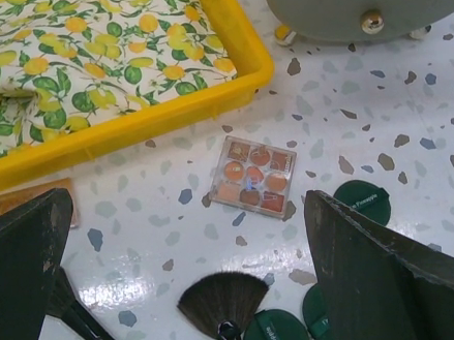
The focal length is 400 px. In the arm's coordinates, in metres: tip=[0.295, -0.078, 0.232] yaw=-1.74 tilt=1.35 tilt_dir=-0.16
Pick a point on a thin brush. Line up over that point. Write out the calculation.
Thin brush: pixel (221, 304)
Going straight down, the gripper lands at: (204, 286)
Gap right in the image: about 0.014 m
Gap up in the image: about -0.014 m
Image right, in the arm's axes = (cos(yaw), sin(yaw)) = (cos(-1.74), sin(-1.74)) = (-0.168, -0.986)
Image up, in the arm's axes = (-sin(yaw), cos(yaw)) = (0.986, -0.168)
Move = gap right * image right + gap up * image up = 0.014 * (-0.168, -0.986) + (-0.014) * (0.986, -0.168) = (-0.016, -0.011) m
Goal = tip + move = (0.295, -0.078) + (-0.016, -0.011) = (0.279, -0.089) m
Length of the move = sqrt((-0.016)^2 + (-0.011)^2) = 0.019 m
Lined up to begin with (within 0.02 m)? 0.019 < 0.02, so yes
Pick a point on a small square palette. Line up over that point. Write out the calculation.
Small square palette: pixel (254, 171)
Going straight down, the gripper lands at: (204, 286)
Gap right in the image: about 0.047 m
Gap up in the image: about 0.102 m
Image right, in the arm's axes = (cos(yaw), sin(yaw)) = (cos(-1.74), sin(-1.74)) = (-0.168, -0.986)
Image up, in the arm's axes = (-sin(yaw), cos(yaw)) = (0.986, -0.168)
Move = gap right * image right + gap up * image up = 0.047 * (-0.168, -0.986) + 0.102 * (0.986, -0.168) = (0.093, -0.063) m
Goal = tip + move = (0.295, -0.078) + (0.093, -0.063) = (0.388, -0.141) m
Length of the move = sqrt(0.093^2 + (-0.063)^2) = 0.112 m
Lined up to begin with (within 0.02 m)? 0.112 >= 0.02, so no
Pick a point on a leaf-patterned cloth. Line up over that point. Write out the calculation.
Leaf-patterned cloth: pixel (24, 67)
Going straight down, the gripper lands at: (204, 286)
Gap right in the image: about -0.160 m
Gap up in the image: about 0.176 m
Image right, in the arm's axes = (cos(yaw), sin(yaw)) = (cos(-1.74), sin(-1.74)) = (-0.168, -0.986)
Image up, in the arm's axes = (-sin(yaw), cos(yaw)) = (0.986, -0.168)
Move = gap right * image right + gap up * image up = -0.160 * (-0.168, -0.986) + 0.176 * (0.986, -0.168) = (0.200, 0.128) m
Goal = tip + move = (0.295, -0.078) + (0.200, 0.128) = (0.495, 0.050) m
Length of the move = sqrt(0.200^2 + 0.128^2) = 0.237 m
Lined up to begin with (within 0.02 m)? 0.237 >= 0.02, so no
